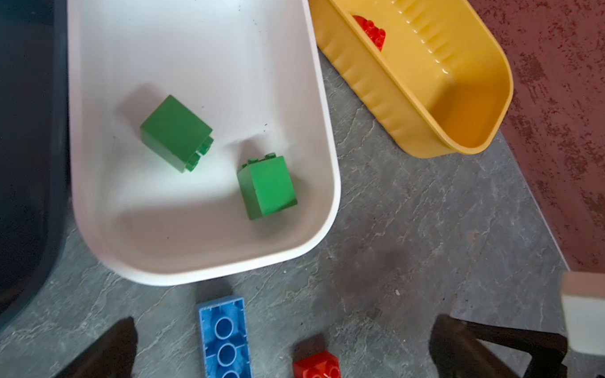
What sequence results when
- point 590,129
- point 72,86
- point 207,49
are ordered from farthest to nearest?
point 590,129
point 207,49
point 72,86

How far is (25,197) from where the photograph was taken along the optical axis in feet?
0.606

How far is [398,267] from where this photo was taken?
1.038ft

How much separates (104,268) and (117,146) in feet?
0.267

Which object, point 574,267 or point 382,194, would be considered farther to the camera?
point 574,267

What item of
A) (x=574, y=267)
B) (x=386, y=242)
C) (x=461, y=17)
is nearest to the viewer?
(x=386, y=242)

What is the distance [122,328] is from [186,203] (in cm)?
15.0

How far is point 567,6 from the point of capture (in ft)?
1.251

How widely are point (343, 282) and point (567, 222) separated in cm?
42.2

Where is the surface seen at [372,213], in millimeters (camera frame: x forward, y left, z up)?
(313, -70, -22)

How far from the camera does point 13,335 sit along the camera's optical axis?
0.585ft

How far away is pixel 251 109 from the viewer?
267mm

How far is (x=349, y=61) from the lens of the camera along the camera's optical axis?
0.290 metres

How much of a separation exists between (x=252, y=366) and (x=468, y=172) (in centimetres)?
32.2

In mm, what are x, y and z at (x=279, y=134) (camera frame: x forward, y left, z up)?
(271, 22, 47)

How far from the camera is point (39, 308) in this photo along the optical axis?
18.5 cm

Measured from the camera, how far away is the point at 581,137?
0.430m

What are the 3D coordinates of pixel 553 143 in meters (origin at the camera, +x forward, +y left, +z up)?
(0.459, -0.364, 0.064)

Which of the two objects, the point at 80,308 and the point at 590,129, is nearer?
the point at 80,308

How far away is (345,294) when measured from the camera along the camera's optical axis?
28.5 centimetres

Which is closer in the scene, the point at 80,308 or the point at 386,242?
the point at 80,308

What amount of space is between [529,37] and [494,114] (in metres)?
0.190

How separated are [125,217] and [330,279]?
17.6 centimetres
